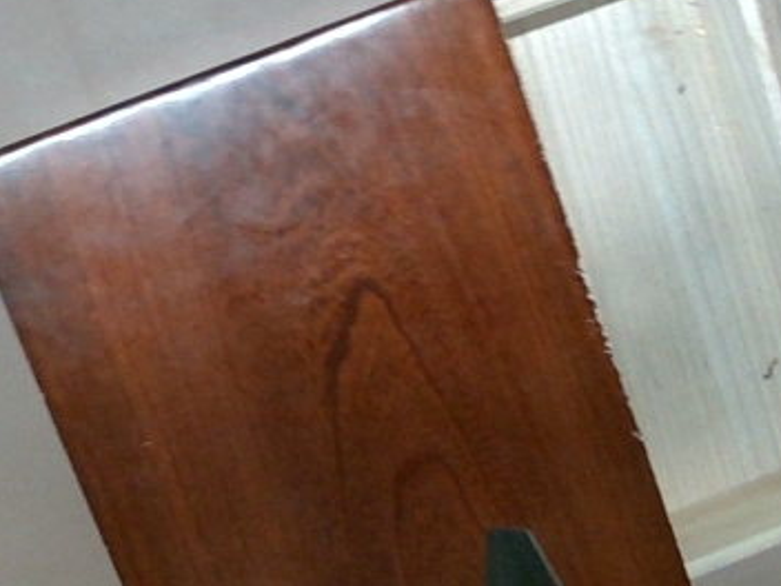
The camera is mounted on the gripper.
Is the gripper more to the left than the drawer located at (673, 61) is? yes
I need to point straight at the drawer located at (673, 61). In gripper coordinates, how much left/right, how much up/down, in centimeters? 22.8 cm right and 12.6 cm up
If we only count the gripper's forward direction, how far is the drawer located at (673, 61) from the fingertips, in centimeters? 33.4 cm
